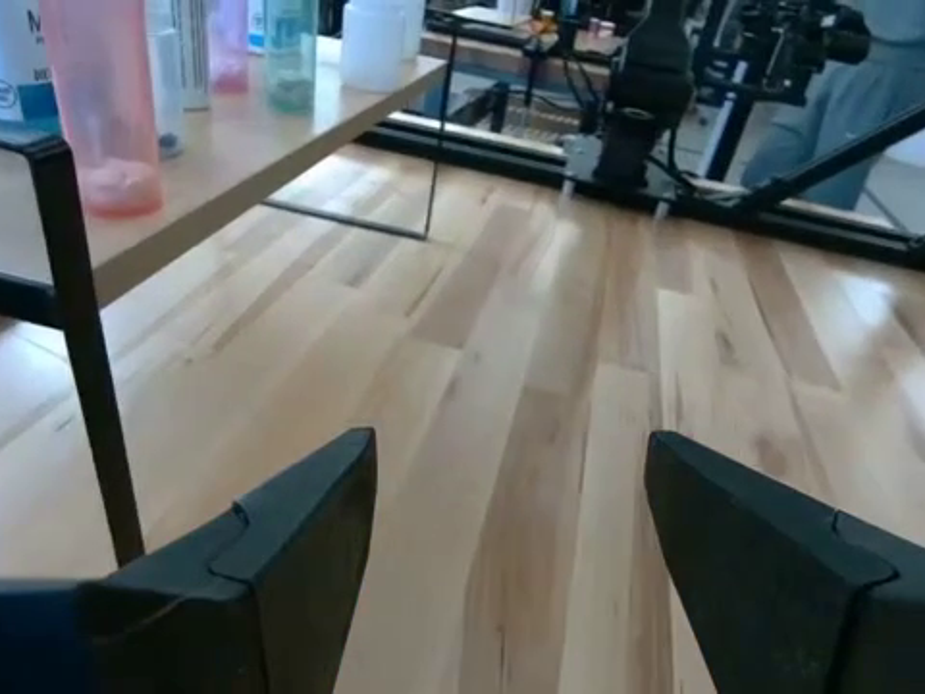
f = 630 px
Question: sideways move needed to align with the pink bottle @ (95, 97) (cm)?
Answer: Left 10.7 centimetres

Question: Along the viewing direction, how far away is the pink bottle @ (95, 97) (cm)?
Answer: 16.1 centimetres

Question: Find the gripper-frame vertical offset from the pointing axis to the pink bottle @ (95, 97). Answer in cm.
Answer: Up 6.3 centimetres

